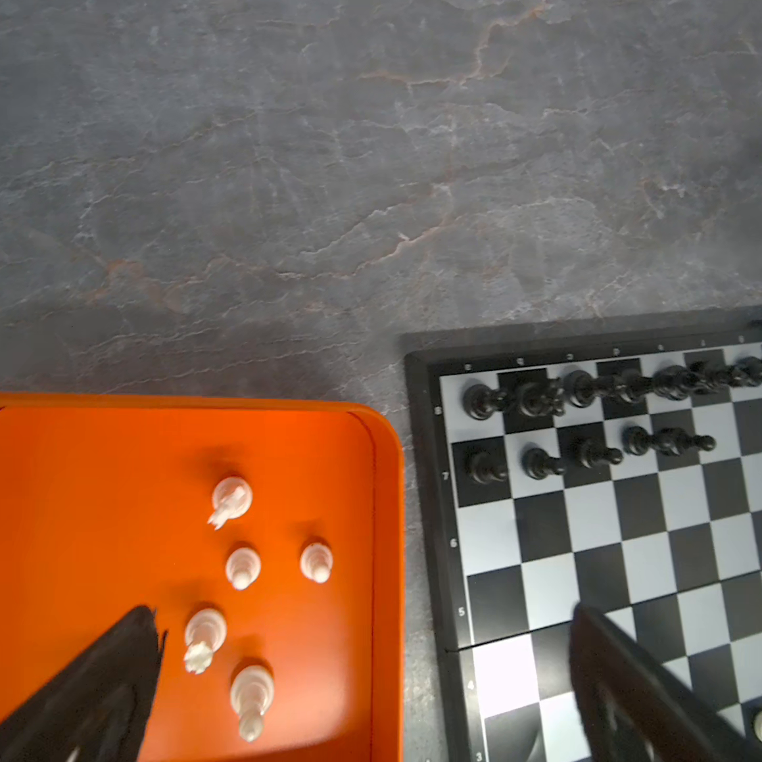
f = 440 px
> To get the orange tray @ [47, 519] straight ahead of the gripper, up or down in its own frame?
Down.
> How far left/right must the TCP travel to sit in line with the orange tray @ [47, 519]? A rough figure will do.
Left: 14 centimetres.
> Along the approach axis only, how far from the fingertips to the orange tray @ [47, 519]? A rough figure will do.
9 centimetres.
